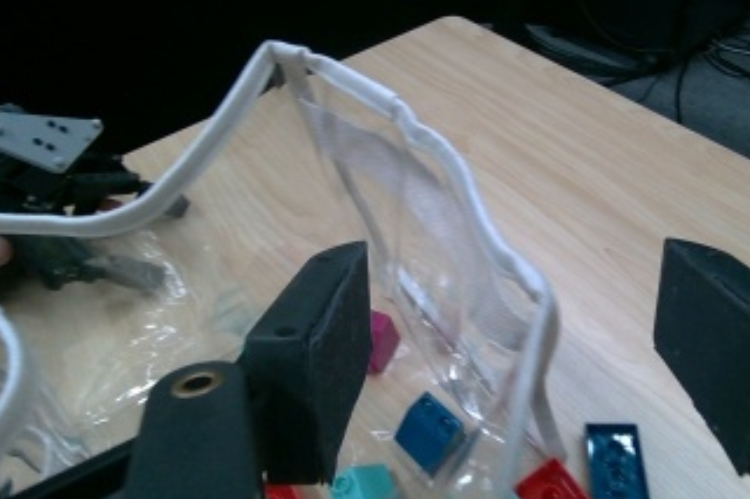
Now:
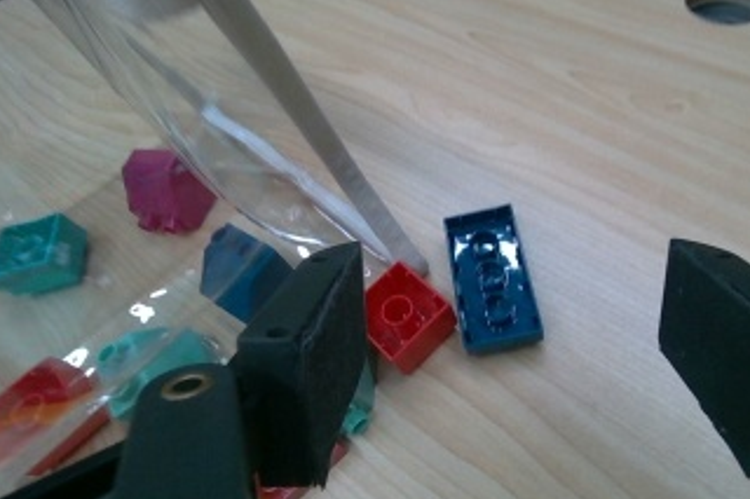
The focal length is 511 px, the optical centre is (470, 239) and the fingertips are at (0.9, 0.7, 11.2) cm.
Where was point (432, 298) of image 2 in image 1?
[575, 491]
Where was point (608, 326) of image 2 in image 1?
out of view
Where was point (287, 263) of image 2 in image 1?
[463, 431]
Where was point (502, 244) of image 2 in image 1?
[628, 455]
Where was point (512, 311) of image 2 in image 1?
out of view
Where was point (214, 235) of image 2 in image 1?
[417, 400]
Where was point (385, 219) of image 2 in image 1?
[549, 421]
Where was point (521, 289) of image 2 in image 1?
[640, 498]
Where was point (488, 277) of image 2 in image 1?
[616, 481]
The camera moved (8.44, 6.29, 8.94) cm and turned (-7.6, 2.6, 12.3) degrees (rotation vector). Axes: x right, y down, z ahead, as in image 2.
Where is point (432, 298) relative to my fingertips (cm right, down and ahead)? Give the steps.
In image 1: (575, 491)
Lens distortion: small
Without the rotation = (575, 491) rotated by (7.6, -2.6, -12.3) degrees = (588, 386)
Shift in x = 588 - 432 = 156 px
Pixels from centre = 588 - 470 = 118 px
Depth = (focal length * move right - pixels from centre * move ahead) / shift = (511 * 8.44 - 118 * 8.94) / 156 = (4312.84 - 1054.92) / 156 = 3257.92 / 156 = 20.9 cm
Right of the camera = (x - centre x) * depth / focal length = (432 - 470) * 20.9 / 511 = -1.6 cm
Down from the camera = (y - centre y) * depth / focal length = (298 - 239) * 20.9 / 511 = 2.4 cm
Offset = (right, down, depth) - fingertips = (-1.6, 2.4, 20.9) - (0.9, 0.7, 11.2) = (-2.5, 1.7, 9.7) cm
Between the fingers? no
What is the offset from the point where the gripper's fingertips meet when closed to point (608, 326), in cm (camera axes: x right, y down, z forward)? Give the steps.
In image 1: out of view, so can't triangulate
Depth ≈ 20.6 cm
Right of the camera = (x - centre x) * depth / focal length = (608 - 470) * 20.6 / 511 = 5.6 cm
Down from the camera = (y - centre y) * depth / focal length = (326 - 239) * 20.6 / 511 = 3.5 cm
Offset = (right, down, depth) - fingertips = (5.6, 3.5, 20.6) - (0.9, 0.7, 11.2) = (4.7, 2.8, 9.4) cm
Between the fingers? no
